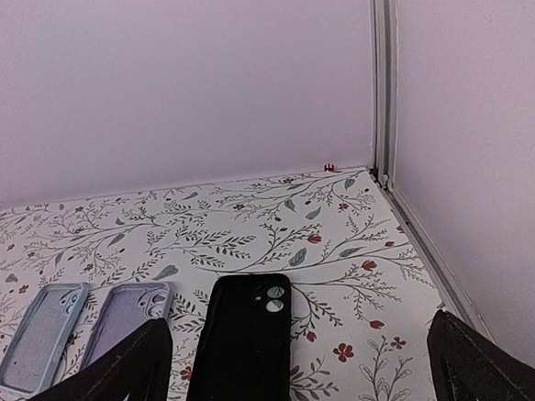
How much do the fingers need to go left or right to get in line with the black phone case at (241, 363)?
left 4.3 cm
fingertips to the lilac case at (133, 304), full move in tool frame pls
left 16.4 cm, down 14.2 cm and forward 13.0 cm
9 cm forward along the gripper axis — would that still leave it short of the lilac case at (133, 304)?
yes
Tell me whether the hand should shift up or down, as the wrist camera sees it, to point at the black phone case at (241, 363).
down
